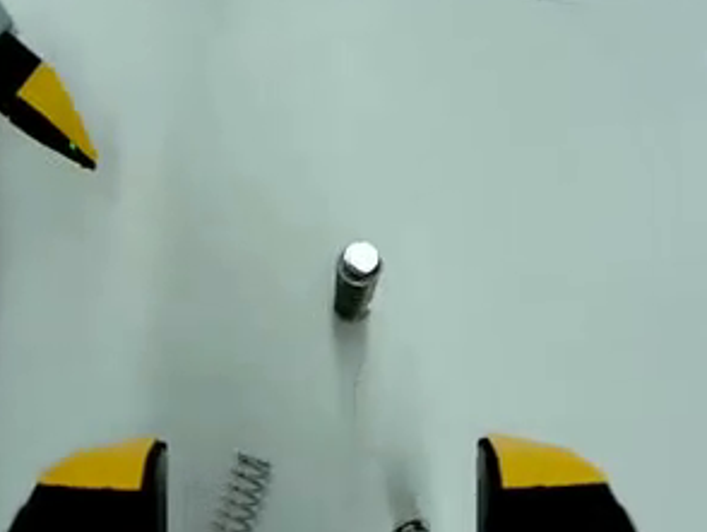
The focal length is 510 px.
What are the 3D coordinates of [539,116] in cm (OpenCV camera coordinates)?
(10.8, -8.3, 26.8)

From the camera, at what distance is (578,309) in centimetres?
22.9

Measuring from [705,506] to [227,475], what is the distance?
0.777 ft

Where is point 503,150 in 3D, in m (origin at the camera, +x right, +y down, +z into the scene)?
(0.081, -0.060, 0.258)

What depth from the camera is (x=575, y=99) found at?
0.899 feet

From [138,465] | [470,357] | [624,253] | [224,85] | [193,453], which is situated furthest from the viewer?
[224,85]

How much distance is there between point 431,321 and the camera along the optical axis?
0.224 m

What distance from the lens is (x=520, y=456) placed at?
98 millimetres

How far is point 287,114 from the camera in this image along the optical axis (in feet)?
0.851

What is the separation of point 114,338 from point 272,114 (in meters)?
0.141

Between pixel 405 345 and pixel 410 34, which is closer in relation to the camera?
pixel 405 345

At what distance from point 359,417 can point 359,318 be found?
0.141 feet

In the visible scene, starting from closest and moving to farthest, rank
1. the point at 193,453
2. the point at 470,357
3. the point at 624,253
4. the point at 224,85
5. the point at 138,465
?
the point at 138,465 → the point at 193,453 → the point at 470,357 → the point at 624,253 → the point at 224,85

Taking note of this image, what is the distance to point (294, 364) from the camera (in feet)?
0.704

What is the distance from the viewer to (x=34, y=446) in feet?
0.626

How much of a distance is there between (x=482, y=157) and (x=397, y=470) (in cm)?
16.0

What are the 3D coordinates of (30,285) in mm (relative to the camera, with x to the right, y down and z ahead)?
(-161, 14, 217)

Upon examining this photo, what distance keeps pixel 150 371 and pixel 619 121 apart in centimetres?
29.2

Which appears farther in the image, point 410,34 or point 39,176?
point 410,34

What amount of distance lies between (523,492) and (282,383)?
0.140 meters

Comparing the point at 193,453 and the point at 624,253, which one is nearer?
the point at 193,453

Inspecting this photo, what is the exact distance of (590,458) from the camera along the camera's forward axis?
0.671ft

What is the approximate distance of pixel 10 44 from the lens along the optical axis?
0.499 feet
